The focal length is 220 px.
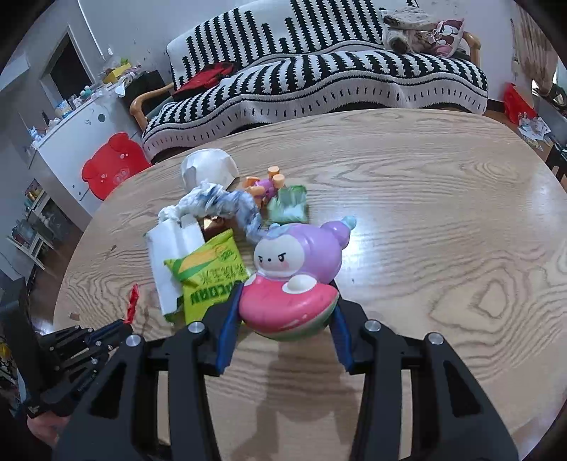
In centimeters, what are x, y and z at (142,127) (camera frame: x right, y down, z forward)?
(-73.9, -54.6, 85.6)

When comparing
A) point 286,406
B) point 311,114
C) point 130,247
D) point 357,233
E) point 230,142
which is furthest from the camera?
point 311,114

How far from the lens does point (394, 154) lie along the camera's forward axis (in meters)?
0.262

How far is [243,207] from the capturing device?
0.216m

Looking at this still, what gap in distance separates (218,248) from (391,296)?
157 millimetres

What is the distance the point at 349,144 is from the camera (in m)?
0.299

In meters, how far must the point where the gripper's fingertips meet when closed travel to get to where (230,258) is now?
0.079

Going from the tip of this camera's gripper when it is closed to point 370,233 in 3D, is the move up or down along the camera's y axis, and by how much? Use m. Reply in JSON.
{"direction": "up", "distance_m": 0.035}

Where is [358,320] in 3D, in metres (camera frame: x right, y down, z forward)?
(0.030, 0.035, 0.079)

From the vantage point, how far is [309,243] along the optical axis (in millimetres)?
102

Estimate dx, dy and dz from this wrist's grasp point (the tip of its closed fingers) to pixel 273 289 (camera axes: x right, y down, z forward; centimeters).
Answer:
(-0.6, -1.0, -3.2)

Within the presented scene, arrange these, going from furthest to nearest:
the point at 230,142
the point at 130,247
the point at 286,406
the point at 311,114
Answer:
the point at 311,114
the point at 230,142
the point at 130,247
the point at 286,406

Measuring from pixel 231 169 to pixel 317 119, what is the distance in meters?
0.202

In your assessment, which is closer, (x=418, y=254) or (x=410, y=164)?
(x=418, y=254)

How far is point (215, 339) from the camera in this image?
0.236 feet

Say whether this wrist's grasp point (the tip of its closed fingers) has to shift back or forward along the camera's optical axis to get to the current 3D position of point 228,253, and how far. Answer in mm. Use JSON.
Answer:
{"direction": "forward", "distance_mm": 63}

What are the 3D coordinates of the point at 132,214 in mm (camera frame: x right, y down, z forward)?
(-322, -38, 380)

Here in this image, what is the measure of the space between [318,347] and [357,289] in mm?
58

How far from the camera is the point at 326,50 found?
2.690 feet

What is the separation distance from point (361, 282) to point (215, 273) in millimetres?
124

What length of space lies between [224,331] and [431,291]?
167 mm

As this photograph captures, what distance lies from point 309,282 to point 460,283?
156 millimetres

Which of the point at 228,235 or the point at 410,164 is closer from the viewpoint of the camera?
the point at 228,235

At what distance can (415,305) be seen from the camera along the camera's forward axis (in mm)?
149

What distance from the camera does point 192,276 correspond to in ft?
0.534

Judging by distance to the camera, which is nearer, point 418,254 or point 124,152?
point 418,254

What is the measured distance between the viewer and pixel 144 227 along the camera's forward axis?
1.092 ft
